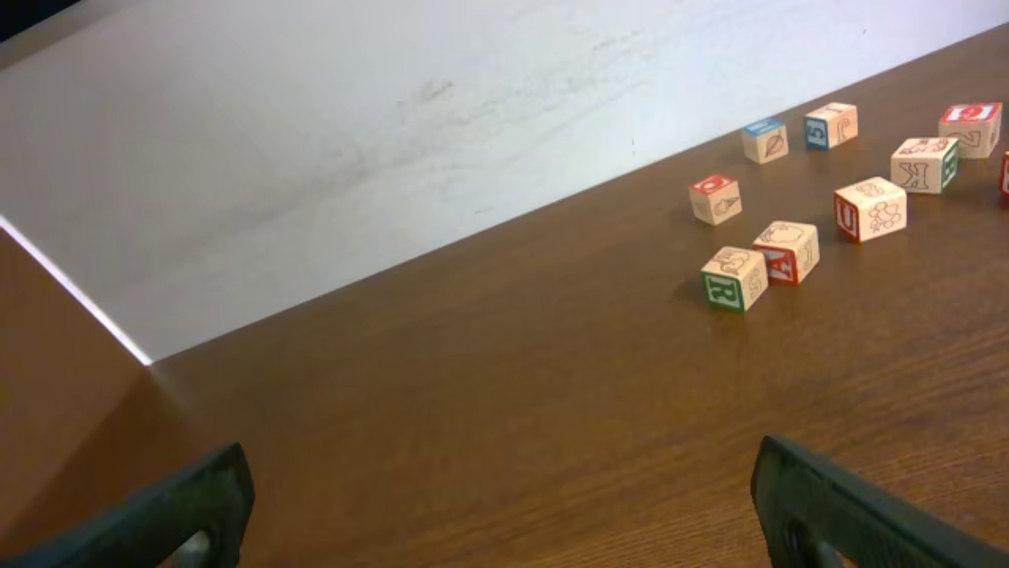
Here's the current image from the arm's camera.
**Question:** Is a leftward move in the image the correct choice for getting from the pale wooden cube located at column 785, row 243 to the animal block located at column 971, row 120?
**Answer:** no

**Question:** Cropping away the half of the image with the pale wooden cube located at column 785, row 243, which half would be kept, right or left?
**Answer:** left

**Question:** Is the animal block located at column 971, row 120's pixel x-coordinate greater than half the image width?
**Answer:** yes

